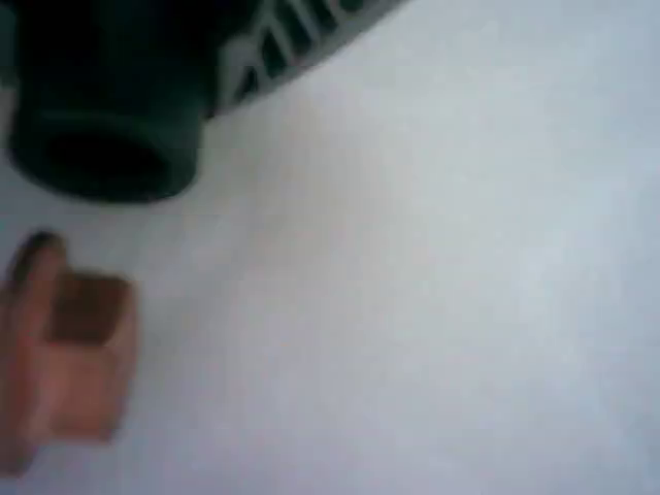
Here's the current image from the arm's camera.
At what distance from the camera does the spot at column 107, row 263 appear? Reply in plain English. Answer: Roughly 14.8 centimeters from the viewpoint.
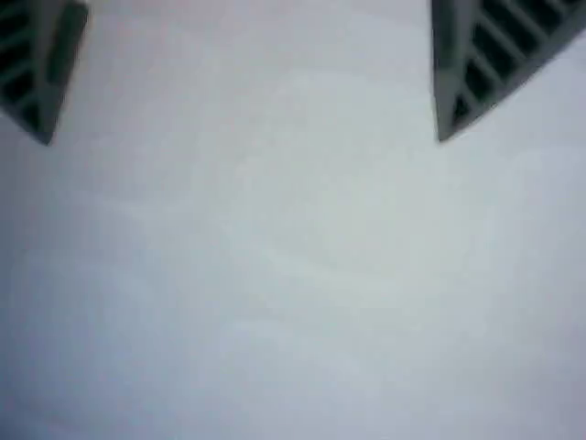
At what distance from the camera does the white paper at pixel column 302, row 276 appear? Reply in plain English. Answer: Roughly 23.6 centimeters from the viewpoint.
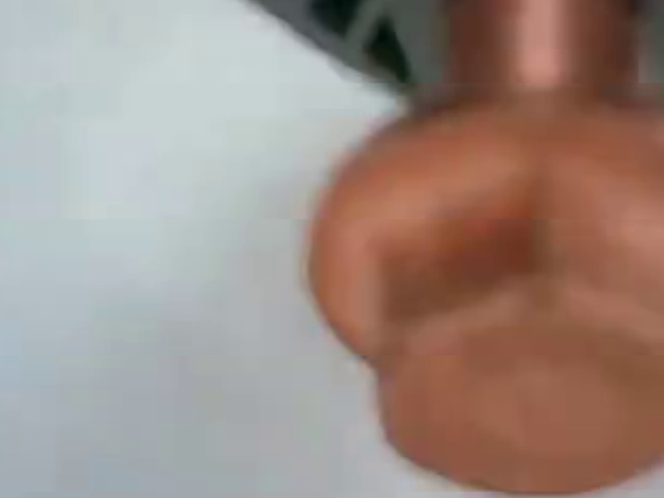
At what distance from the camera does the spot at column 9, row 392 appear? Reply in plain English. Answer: Roughly 14.7 centimeters from the viewpoint.
